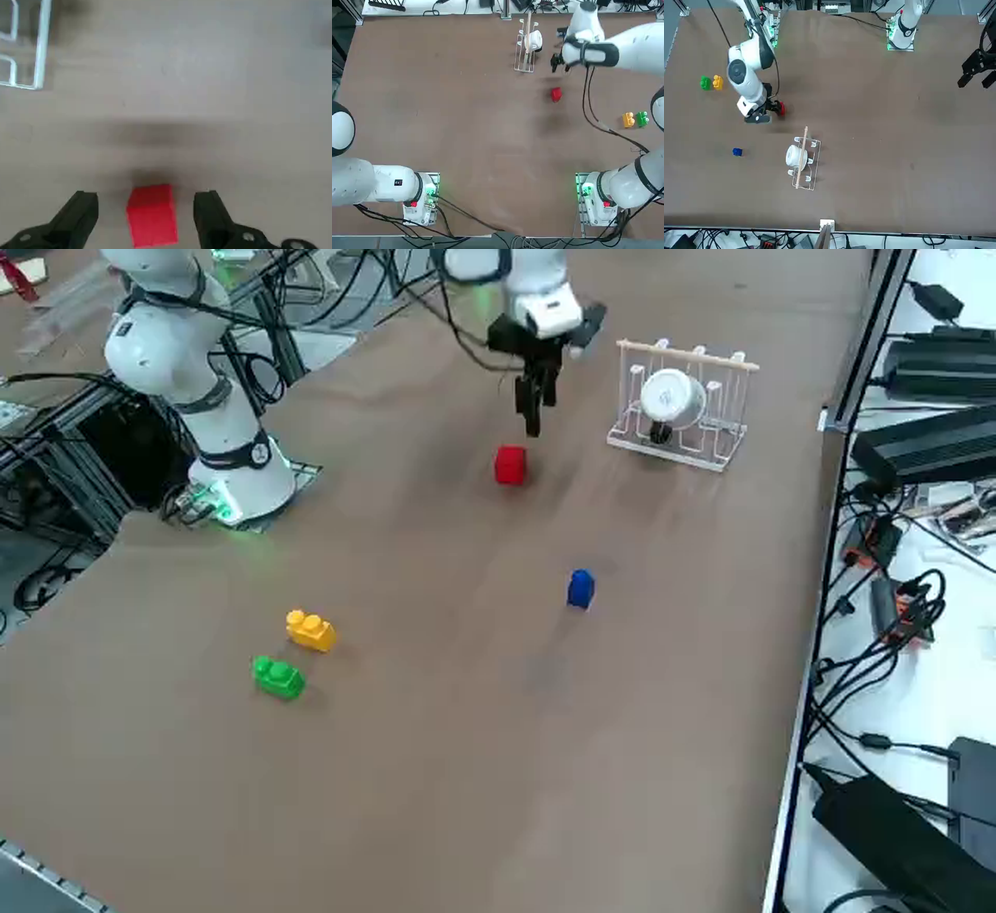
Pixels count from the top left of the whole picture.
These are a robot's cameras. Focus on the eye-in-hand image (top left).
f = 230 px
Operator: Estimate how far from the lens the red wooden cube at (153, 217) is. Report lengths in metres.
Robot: 0.228
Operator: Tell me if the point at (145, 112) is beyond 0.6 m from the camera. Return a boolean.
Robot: false
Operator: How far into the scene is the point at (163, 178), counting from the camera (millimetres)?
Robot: 277
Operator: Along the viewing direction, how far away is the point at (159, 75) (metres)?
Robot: 0.260
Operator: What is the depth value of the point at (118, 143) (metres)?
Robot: 0.271
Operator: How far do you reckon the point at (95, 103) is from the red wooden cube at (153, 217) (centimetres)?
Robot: 14.3
